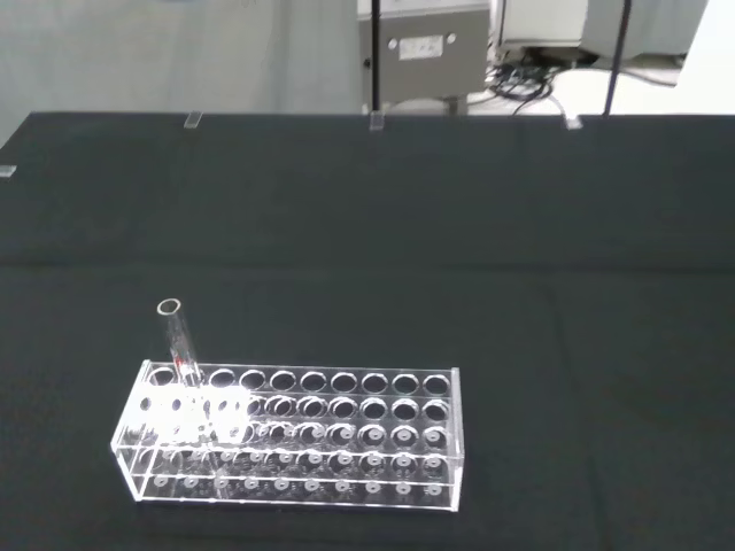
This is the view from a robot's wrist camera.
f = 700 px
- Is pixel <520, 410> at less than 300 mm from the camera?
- No.
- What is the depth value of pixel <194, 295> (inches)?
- 28.3 in.
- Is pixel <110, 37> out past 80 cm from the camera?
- Yes.
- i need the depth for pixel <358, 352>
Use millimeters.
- 658 mm.
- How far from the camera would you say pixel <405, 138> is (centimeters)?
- 94.8 cm.
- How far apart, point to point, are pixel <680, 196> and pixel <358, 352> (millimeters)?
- 451 mm.
